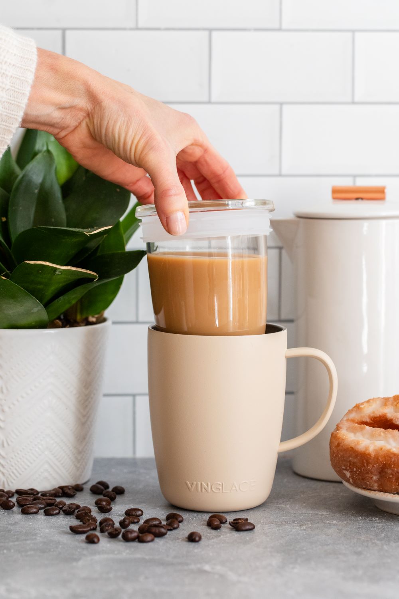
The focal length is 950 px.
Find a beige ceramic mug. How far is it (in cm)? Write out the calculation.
Location: (222, 415)
Edges: (200, 509), (239, 336)
Apparent span = sqrt((239 - 200)**2 + (509 - 336)**2) = 177 px
Actual span ~ 11.6 cm
Distance = focal length * actual span / apparent span = 950 * 11.6 / 177 = 62.3 cm
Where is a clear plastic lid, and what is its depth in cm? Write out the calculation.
Location: (212, 220)
Edges: (141, 226), (273, 209)
Apparent span = sqrt((273 - 141)**2 + (226 - 209)**2) = 133 px
Actual span ~ 8.7 cm
Distance = focal length * actual span / apparent span = 950 * 8.7 / 133 = 62.1 cm
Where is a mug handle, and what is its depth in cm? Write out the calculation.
Location: (330, 399)
Edges: (306, 442), (320, 351)
Apparent span = sqrt((320 - 306)**2 + (442 - 351)**2) = 92 px
Actual span ~ 6.4 cm
Distance = focal length * actual span / apparent span = 950 * 6.4 / 92 = 66.1 cm
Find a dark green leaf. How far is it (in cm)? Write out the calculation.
Location: (53, 243)
Edges: (11, 249), (109, 227)
Apparent span = sqrt((109 - 11)**2 + (249 - 227)**2) = 100 px
Actual span ~ 6.7 cm
Distance = focal length * actual span / apparent span = 950 * 6.7 / 100 = 63.6 cm
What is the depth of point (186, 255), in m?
0.61
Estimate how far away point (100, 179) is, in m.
0.70
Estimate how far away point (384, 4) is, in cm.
76.9
